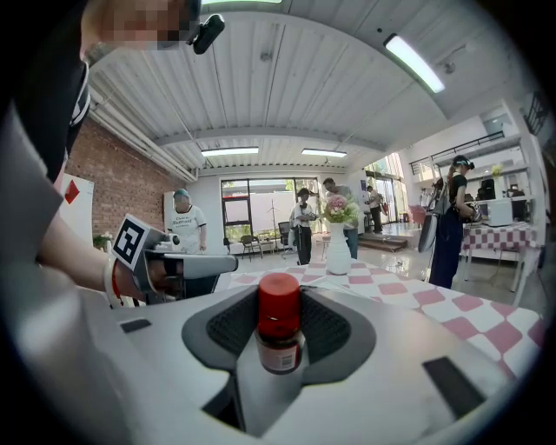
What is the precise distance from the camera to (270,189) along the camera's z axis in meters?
4.594

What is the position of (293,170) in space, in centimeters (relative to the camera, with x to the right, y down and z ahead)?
(53.8, -175.1, 452.2)

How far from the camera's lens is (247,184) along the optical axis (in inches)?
175.00

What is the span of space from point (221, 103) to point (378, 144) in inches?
158.29

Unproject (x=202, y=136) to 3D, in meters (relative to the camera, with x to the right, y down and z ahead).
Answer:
(-1.495, -1.661, 2.135)

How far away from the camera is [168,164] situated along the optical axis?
241.8 centimetres

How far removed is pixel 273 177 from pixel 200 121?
116.67 inches

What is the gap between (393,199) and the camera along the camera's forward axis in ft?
16.273

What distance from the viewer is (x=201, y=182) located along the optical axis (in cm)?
402.3

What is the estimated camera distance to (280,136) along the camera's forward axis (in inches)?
96.85

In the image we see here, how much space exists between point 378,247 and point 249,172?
15.185 ft

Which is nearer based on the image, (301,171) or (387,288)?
(387,288)

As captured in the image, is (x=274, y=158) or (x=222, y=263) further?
(x=274, y=158)

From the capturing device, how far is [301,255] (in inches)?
90.81

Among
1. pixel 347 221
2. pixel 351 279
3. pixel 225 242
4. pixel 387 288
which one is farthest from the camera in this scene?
pixel 225 242

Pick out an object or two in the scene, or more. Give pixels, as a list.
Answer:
- small bottle (280, 326)

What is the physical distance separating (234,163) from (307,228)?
3251 millimetres

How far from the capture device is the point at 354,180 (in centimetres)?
482.2
